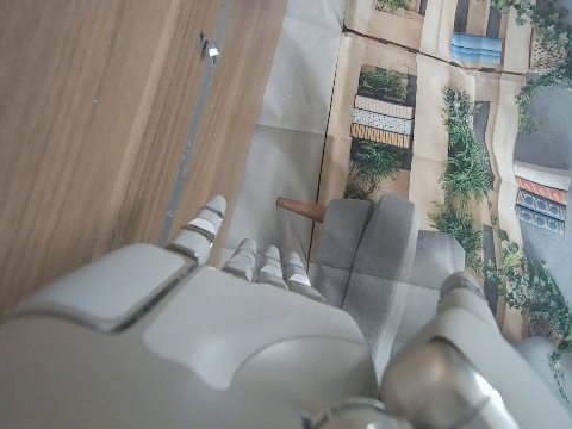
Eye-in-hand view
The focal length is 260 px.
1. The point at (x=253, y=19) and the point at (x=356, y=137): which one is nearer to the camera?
The point at (x=253, y=19) is nearer the lens.
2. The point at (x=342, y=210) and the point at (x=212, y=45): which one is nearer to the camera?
The point at (x=212, y=45) is nearer the lens.
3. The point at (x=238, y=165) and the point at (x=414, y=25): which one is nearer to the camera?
The point at (x=238, y=165) is nearer the lens.
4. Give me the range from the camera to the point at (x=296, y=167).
It's roughly 21.3 inches from the lens.
